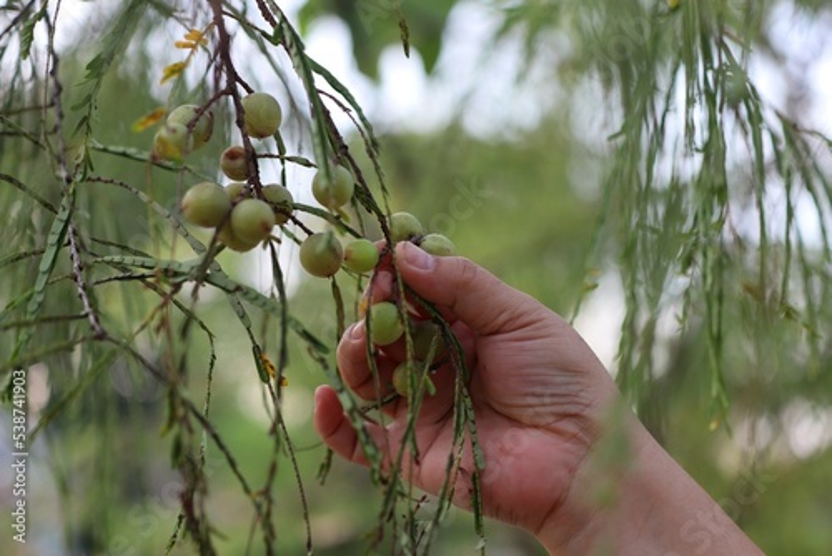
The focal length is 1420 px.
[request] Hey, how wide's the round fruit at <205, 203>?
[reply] roughly 1.9 cm
